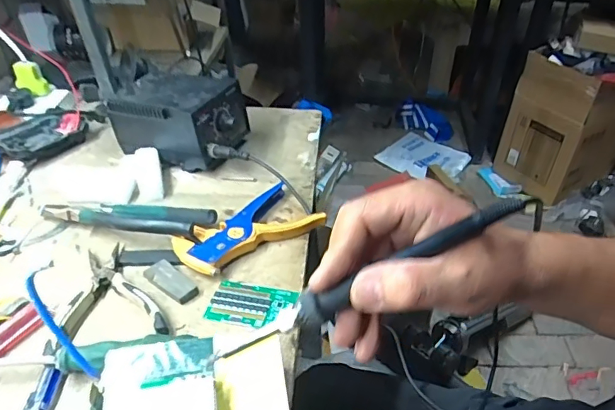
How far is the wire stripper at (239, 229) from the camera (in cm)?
55.9
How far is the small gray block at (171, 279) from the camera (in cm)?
49.9
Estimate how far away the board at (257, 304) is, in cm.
49.1
